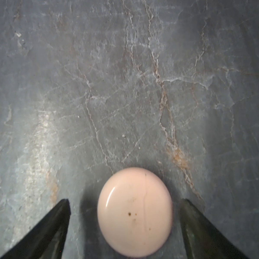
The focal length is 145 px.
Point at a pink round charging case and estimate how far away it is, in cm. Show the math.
Position in the image: (134, 215)
Edges: (97, 213), (172, 211)
Size in pixels = sqrt((172 - 97)**2 + (213 - 211)**2) = 75 px
Actual size ~ 4.8 cm
Depth = focal length * actual size / size in pixels = 145 * 4.8 / 75 = 9.3 cm
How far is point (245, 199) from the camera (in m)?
0.109
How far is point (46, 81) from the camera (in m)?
0.125
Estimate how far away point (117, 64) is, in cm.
12.8
